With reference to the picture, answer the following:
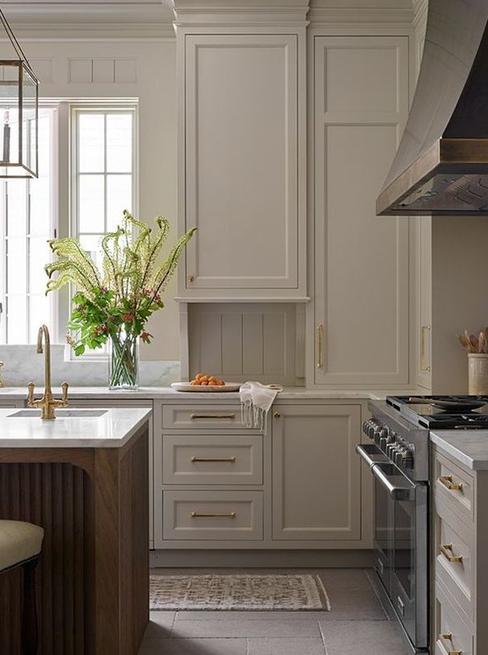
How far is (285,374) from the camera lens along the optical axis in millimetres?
4960

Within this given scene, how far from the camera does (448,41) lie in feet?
11.1

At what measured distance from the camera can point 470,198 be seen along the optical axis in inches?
146

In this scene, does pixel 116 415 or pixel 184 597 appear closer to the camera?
pixel 116 415

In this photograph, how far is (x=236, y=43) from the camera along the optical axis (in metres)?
4.65

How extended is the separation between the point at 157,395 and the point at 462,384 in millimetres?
1499

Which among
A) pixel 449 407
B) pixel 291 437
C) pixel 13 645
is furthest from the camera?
pixel 291 437

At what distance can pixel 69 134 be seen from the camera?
5.09 meters

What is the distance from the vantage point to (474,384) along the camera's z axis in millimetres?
3970

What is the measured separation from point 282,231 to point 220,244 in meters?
0.33

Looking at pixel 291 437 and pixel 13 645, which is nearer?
pixel 13 645

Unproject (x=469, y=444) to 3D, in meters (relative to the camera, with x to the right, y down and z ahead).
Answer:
(0.68, 0.35, 2.67)

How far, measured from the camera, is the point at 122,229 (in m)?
4.85

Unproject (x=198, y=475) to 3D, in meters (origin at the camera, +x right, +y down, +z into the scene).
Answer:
(-0.23, 0.75, 4.46)

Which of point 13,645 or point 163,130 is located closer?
point 13,645

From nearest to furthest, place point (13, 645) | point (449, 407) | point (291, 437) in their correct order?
1. point (13, 645)
2. point (449, 407)
3. point (291, 437)

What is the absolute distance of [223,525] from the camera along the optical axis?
446 centimetres

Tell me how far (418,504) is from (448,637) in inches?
18.0

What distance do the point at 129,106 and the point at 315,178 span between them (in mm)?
1210

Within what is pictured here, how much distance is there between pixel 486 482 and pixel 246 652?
4.61 ft

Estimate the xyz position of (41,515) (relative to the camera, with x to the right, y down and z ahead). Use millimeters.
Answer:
(-677, 627, 2948)

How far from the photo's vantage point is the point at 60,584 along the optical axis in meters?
2.95

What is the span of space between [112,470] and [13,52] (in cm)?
312
